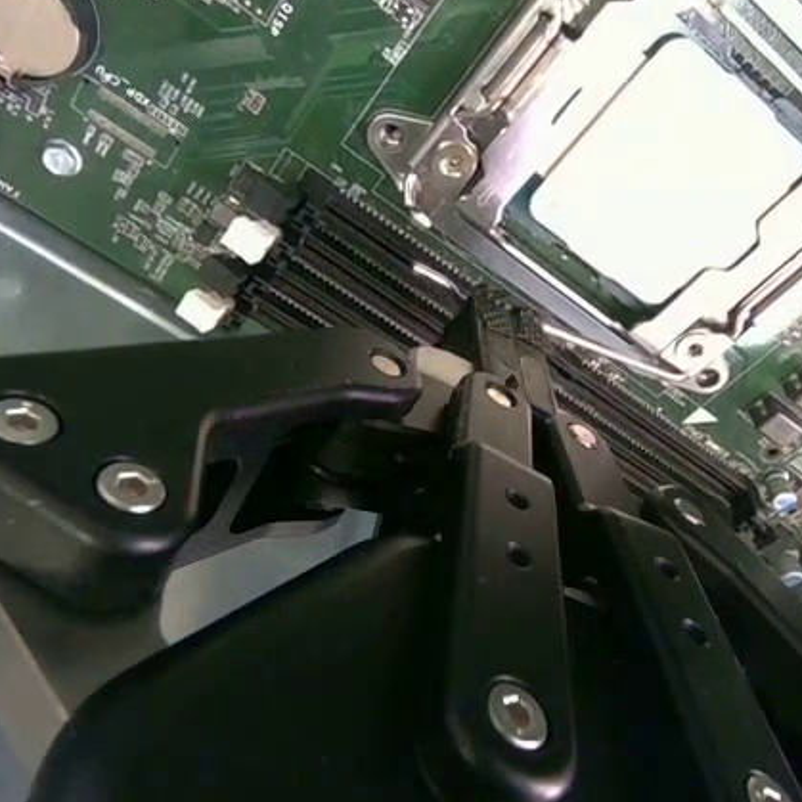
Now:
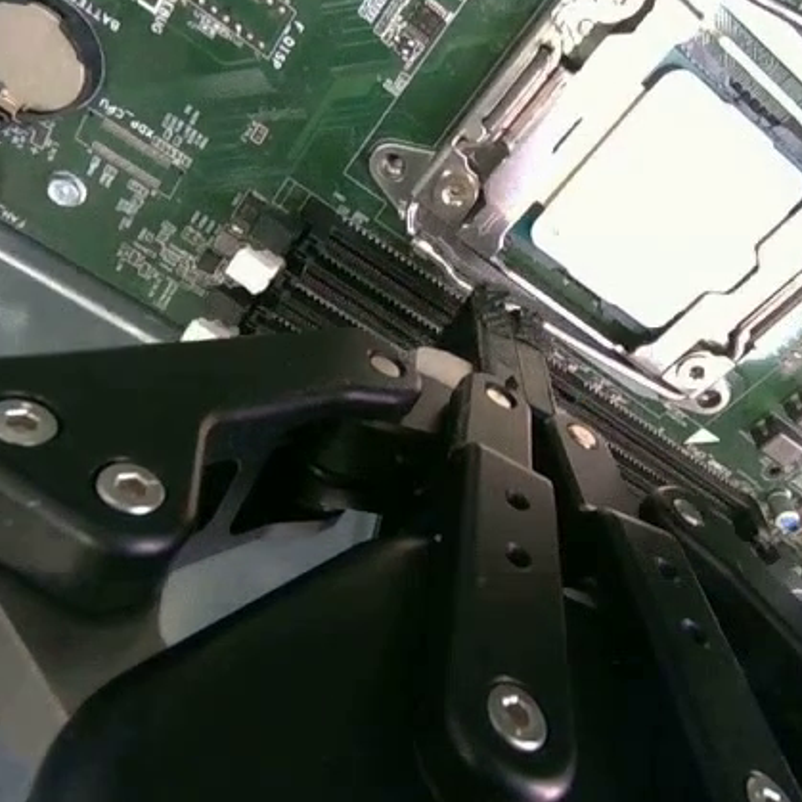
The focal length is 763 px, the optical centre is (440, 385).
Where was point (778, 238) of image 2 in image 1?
[778, 213]
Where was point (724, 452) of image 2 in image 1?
[722, 433]
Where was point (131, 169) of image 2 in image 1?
[126, 138]
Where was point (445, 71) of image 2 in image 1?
[443, 40]
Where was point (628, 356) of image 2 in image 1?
[626, 334]
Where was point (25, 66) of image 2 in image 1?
[20, 30]
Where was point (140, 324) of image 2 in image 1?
[136, 297]
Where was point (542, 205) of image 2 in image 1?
[541, 177]
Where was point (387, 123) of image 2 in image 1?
[385, 93]
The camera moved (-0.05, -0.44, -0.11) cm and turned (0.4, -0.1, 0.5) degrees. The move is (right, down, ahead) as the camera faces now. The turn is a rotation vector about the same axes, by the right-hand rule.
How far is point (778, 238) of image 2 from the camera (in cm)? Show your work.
Same point in image 1: (778, 213)
Lens distortion: small
With the camera's turn undone = (778, 213) rotated by (-0.4, 0.1, -0.5) degrees = (778, 216)
Parallax in y = 216 - 238 = -22 px
Pixels from centre = 216 - 385 = -169 px
Depth = (focal length × move down - pixels from centre × move ahead) / parallax = (763 × (-0.44) - (-169) × (-0.11)) / (-22) = (-335.72 - 18.59) / (-22) = -354.31 / (-22) = 16.1 cm
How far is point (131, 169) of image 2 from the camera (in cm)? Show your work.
Same point in image 1: (126, 138)
Lens distortion: small
With the camera's turn undone = (126, 138) rotated by (-0.4, 0.1, -0.5) degrees = (126, 147)
Parallax in y = 147 - 169 = -22 px
Pixels from centre = 147 - 385 = -238 px
Depth = (focal length × move down - pixels from centre × move ahead) / parallax = (763 × (-0.44) - (-238) × (-0.11)) / (-22) = (-335.72 - 26.18) / (-22) = -361.9 / (-22) = 16.4 cm
